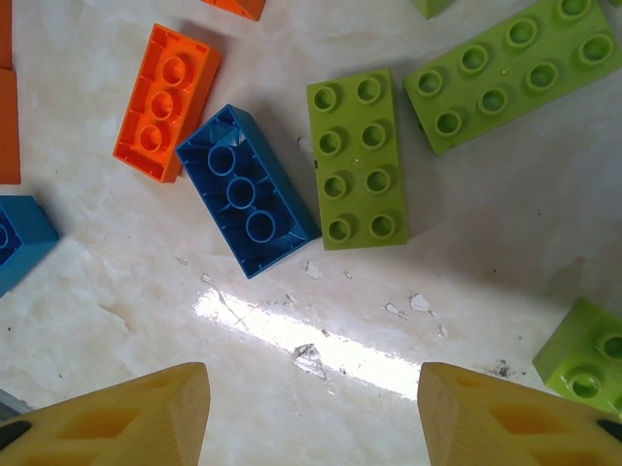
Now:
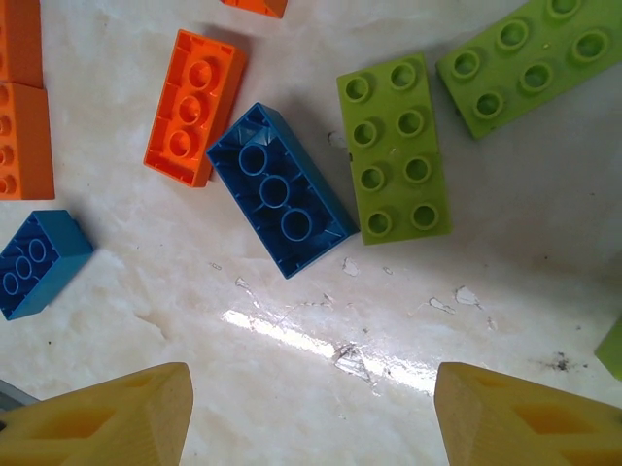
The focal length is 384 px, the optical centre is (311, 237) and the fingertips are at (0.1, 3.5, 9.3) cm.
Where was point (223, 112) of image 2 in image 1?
[195, 109]
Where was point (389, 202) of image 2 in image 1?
[349, 210]
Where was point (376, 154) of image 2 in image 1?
[340, 164]
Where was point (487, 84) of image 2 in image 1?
[448, 104]
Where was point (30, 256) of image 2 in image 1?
out of view
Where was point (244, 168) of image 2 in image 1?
[212, 168]
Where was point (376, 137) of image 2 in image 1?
[341, 147]
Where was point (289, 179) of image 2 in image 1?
[256, 181]
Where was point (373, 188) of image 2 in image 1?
[335, 196]
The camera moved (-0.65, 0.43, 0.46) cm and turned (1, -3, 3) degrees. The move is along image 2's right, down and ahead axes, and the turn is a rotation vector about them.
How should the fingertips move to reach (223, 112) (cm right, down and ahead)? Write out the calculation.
Match in image 1: (195, 109)
Lens distortion: small
Corrected for the turn = (195, 109) rotated by (-1, 3, -3) degrees = (211, 124)
Parallax in x = 211 - 223 = -12 px
Pixels from centre = 211 - 311 = -100 px
Depth = (focal length · move right - pixels from centre · move ahead) / parallax = (384 · (-0.65) - (-100) · 0.46) / (-12) = (-249.6 - (-46)) / (-12) = -203.6 / (-12) = 17.0 cm
Right of the camera = (x - centre x) · depth / focal length = (223 - 311) · 17.0 / 384 = -3.9 cm
Down from the camera = (y - centre y) · depth / focal length = (112 - 237) · 17.0 / 384 = -5.5 cm
From the fingertips = (right, down, depth) - fingertips = (-3.9, -5.5, 17.0) - (0.1, 3.5, 9.3) = (-4.0, -9.0, 7.7) cm
Is that point where the fingertips would close? no
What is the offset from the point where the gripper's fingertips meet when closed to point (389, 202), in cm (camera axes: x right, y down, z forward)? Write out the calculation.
Match in image 1: (349, 210)
Lens distortion: small
Corrected for the turn = (349, 210) rotated by (-1, 3, -3) degrees = (368, 214)
Parallax in x = 368 - 389 = -21 px
Pixels from centre = 368 - 311 = 57 px
Depth = (focal length · move right - pixels from centre · move ahead) / parallax = (384 · (-0.65) - 57 · 0.46) / (-21) = (-249.6 - 26.22) / (-21) = -275.82 / (-21) = 13.1 cm
Right of the camera = (x - centre x) · depth / focal length = (389 - 311) · 13.1 / 384 = 2.7 cm
Down from the camera = (y - centre y) · depth / focal length = (202 - 237) · 13.1 / 384 = -1.2 cm
From the fingertips = (right, down, depth) - fingertips = (2.7, -1.2, 13.1) - (0.1, 3.5, 9.3) = (2.6, -4.7, 3.8) cm
Is that point where the fingertips would close? no
